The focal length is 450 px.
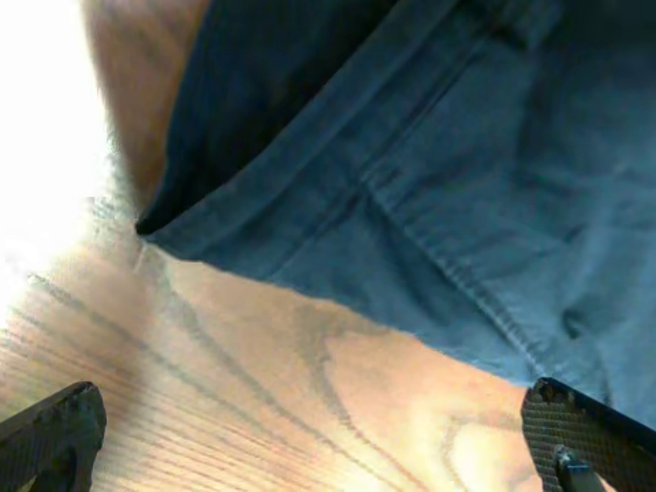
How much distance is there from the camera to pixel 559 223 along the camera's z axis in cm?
17.7

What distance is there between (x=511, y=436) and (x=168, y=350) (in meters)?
0.205

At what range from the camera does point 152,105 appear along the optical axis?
0.116m

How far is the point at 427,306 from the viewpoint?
0.590 ft

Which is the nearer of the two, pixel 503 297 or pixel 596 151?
pixel 596 151

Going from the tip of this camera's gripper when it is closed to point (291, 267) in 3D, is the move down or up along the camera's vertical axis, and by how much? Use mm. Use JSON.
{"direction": "up", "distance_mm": 26}

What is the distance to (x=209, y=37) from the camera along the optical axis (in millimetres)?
111

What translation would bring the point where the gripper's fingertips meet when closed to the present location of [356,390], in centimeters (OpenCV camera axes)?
(1.6, 3.1, 10.6)

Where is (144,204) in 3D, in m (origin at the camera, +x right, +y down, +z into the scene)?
(-0.055, -0.012, 0.130)

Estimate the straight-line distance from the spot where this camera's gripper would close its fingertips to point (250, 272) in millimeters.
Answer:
66

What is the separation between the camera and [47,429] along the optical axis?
0.073 m

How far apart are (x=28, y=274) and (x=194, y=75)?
8.0 cm

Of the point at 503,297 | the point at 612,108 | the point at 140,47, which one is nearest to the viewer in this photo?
the point at 140,47

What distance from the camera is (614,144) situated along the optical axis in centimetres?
16.3

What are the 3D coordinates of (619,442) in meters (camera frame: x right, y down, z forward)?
(0.046, 0.031, 0.070)

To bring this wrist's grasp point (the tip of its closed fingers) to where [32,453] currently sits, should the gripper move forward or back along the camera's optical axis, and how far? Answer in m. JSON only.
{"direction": "back", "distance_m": 0.025}

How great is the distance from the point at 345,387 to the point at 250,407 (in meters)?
0.042

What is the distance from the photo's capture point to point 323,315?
17.1 cm

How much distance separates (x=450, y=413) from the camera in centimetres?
23.0

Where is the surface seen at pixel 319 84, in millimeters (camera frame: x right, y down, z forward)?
(-3, -46, 125)

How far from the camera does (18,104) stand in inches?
4.24

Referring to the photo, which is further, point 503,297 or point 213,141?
point 503,297

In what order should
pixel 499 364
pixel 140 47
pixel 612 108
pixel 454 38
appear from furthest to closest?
pixel 499 364 → pixel 612 108 → pixel 454 38 → pixel 140 47

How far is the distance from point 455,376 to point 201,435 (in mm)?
120

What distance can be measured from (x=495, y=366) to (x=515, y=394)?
0.035 m

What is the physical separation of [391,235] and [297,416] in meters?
0.099

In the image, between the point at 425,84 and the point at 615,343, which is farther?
the point at 615,343
